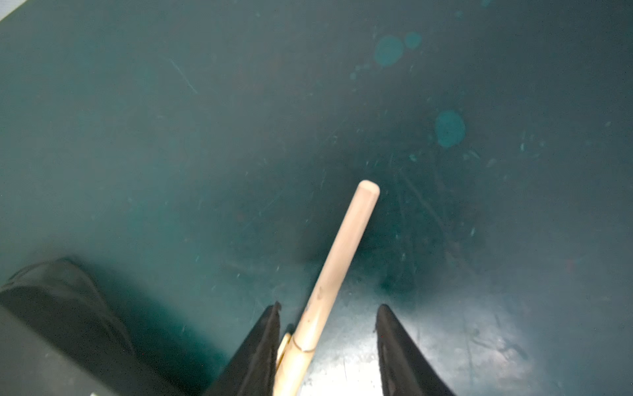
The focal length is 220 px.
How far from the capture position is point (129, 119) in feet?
0.446

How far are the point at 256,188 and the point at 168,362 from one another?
11.3 cm

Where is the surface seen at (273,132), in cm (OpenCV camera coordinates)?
(-2.9, -2.9, 11.8)

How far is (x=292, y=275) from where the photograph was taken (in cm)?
11.8

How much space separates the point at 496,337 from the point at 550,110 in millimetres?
96

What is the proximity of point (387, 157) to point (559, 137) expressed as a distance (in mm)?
70

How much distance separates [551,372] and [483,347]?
2.7 cm

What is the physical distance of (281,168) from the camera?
11.8cm

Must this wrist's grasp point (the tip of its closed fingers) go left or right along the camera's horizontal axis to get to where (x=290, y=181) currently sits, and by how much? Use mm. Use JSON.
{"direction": "left", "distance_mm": 19}

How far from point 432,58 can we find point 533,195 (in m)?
0.072

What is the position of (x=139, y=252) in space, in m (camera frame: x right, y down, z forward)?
(-0.116, 0.035, 0.137)

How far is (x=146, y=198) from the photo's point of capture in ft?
0.443

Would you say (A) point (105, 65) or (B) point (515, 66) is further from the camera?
(A) point (105, 65)

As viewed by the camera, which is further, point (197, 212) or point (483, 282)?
point (197, 212)

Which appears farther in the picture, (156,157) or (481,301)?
(156,157)

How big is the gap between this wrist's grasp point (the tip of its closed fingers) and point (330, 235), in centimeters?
3.5

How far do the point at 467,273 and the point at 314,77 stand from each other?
11.4cm

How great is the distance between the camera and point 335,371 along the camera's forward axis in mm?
115

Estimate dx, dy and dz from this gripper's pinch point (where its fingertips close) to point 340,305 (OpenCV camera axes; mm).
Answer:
(7, 5, 19)

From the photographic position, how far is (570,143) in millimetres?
92

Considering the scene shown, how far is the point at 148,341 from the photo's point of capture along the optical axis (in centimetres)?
13.5

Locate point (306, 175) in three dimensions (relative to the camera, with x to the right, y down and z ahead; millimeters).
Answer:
(-11, -7, 115)

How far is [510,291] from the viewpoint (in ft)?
0.323

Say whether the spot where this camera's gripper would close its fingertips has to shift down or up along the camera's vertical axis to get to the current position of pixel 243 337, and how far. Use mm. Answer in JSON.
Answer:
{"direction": "down", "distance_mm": 26}

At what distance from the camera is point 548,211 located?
95mm
